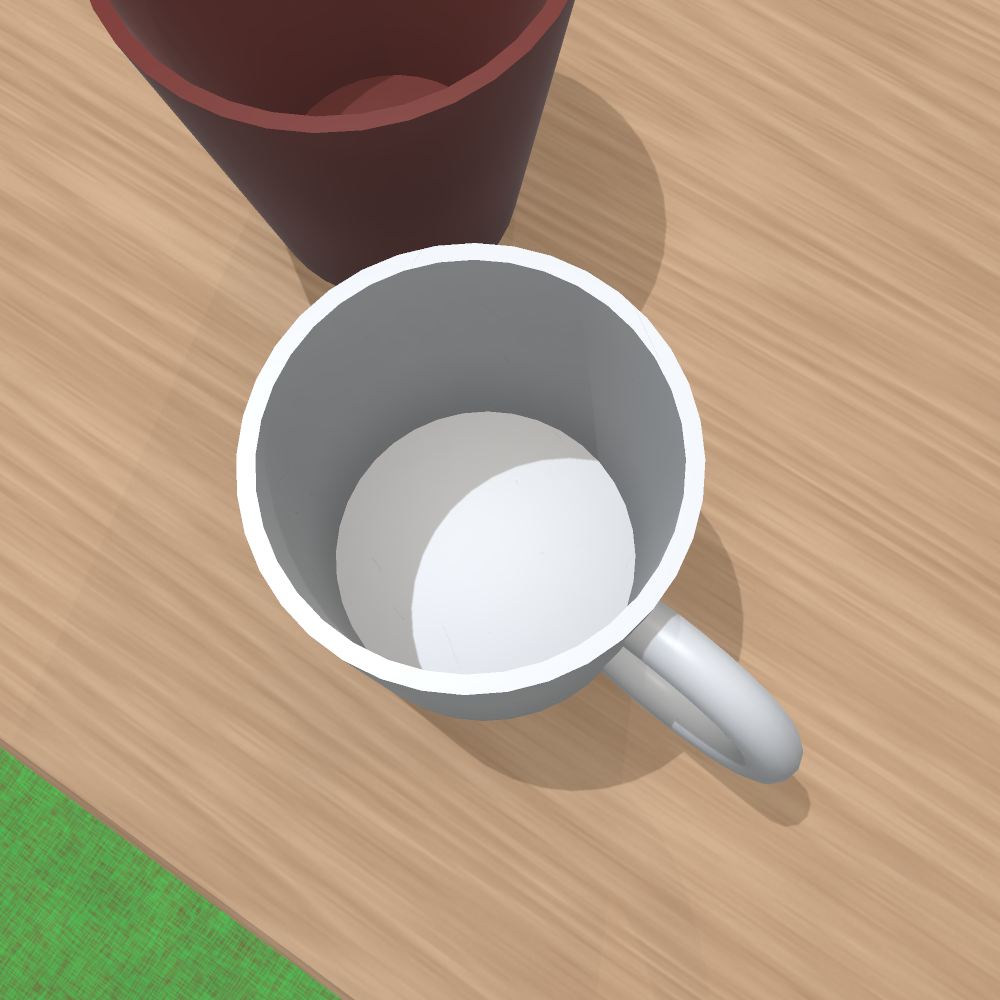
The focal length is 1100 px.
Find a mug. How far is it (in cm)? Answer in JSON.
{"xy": [494, 497], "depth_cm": 24.9}
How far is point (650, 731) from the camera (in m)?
0.240
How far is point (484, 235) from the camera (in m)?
0.249
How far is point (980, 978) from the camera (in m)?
0.226
